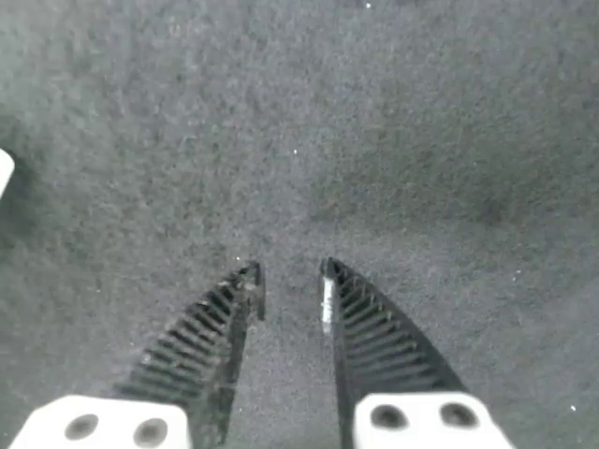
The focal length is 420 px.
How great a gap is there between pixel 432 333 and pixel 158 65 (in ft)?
0.420

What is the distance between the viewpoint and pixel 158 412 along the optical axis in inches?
2.87

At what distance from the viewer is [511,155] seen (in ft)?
0.405

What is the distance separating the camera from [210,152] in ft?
0.417

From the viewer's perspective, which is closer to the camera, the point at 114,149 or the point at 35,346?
the point at 114,149

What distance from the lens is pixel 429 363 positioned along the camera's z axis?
0.304 ft

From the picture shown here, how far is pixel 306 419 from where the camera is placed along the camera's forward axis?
0.182 meters

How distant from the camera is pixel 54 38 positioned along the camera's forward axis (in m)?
0.114

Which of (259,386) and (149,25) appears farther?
(259,386)

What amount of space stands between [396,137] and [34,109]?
0.106 metres

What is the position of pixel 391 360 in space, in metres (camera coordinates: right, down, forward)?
(0.019, 0.030, 0.094)

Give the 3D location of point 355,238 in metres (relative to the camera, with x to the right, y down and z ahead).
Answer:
(0.016, 0.005, 0.139)

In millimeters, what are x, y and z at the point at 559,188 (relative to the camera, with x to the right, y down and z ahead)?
(76, -11, 128)

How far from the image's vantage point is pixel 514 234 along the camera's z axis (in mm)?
136

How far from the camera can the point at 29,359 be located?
0.569ft

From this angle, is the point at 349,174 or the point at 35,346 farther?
the point at 35,346

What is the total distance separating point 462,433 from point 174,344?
0.062 m

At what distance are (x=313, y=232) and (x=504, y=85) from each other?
0.228 ft

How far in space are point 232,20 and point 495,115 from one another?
7.6cm

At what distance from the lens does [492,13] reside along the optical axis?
10.7cm

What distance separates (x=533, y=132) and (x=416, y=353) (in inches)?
2.83
